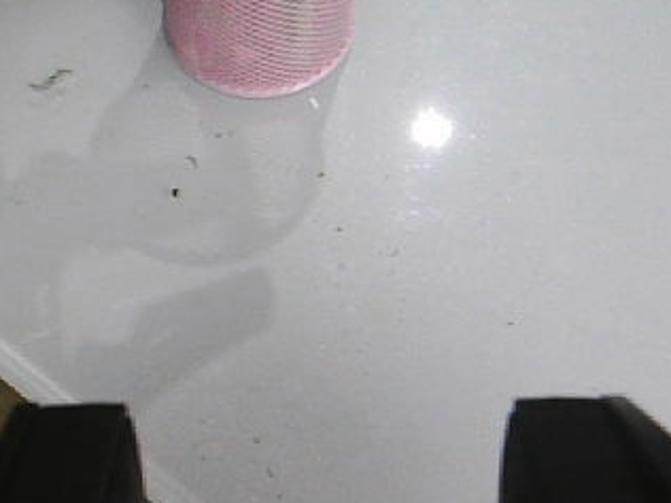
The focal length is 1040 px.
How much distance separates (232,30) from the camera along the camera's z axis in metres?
0.39

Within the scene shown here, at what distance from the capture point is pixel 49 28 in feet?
1.42

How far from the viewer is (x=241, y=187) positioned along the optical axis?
0.41m

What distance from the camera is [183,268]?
390 mm

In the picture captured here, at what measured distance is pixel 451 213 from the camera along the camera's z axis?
40.6cm

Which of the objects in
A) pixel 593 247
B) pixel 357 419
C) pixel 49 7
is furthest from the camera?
pixel 49 7

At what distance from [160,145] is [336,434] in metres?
0.14

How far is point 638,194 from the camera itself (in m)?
0.41

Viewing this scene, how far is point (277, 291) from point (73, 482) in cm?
29.3

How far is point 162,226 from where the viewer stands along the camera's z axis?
0.40 metres

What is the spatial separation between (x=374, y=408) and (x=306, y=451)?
0.03m

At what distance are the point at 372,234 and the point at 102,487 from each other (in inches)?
12.16

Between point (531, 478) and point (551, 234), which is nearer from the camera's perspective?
point (531, 478)

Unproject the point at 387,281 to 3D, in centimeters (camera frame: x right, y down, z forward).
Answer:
(1.9, 1.1, 39.2)

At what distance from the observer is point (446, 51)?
439mm

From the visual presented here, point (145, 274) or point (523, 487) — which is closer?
point (523, 487)

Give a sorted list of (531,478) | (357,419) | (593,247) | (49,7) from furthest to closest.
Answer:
1. (49,7)
2. (593,247)
3. (357,419)
4. (531,478)

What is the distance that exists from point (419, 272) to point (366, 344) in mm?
36

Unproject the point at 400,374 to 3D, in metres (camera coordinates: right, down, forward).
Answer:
(0.023, 0.044, 0.377)

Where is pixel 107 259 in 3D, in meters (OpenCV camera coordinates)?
(-0.086, 0.003, 0.390)

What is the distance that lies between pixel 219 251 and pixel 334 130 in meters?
0.07

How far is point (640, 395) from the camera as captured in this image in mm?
379

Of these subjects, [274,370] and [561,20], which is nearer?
[274,370]
